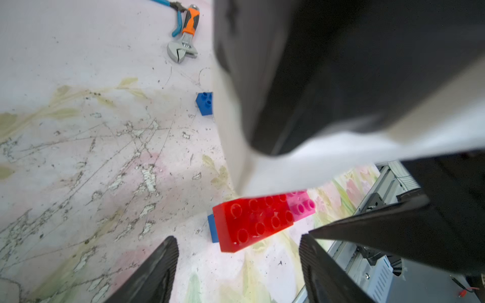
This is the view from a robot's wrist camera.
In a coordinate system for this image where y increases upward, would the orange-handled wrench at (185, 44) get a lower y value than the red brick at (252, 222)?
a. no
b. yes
a
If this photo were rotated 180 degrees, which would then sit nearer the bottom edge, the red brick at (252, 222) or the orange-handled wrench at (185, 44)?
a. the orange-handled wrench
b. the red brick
a
